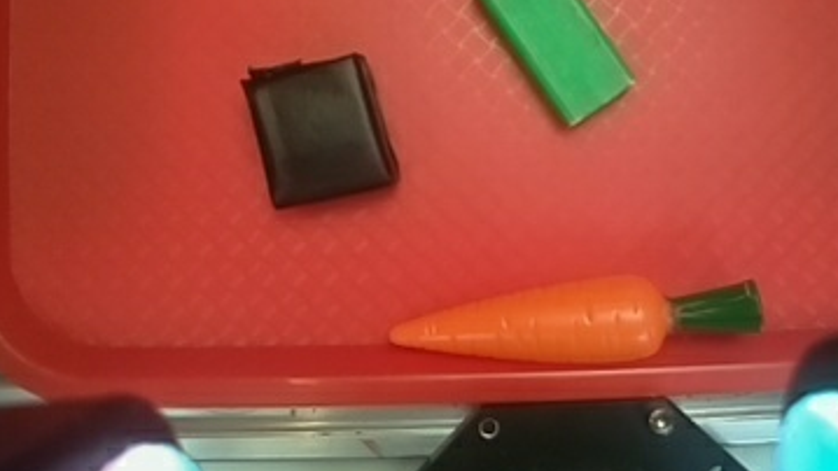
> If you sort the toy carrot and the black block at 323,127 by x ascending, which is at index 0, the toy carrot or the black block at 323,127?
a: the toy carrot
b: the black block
b
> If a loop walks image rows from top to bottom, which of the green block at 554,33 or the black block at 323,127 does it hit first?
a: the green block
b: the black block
a
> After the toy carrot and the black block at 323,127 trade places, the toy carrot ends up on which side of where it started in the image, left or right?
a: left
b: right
a
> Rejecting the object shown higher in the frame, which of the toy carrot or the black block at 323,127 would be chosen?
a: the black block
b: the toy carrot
b
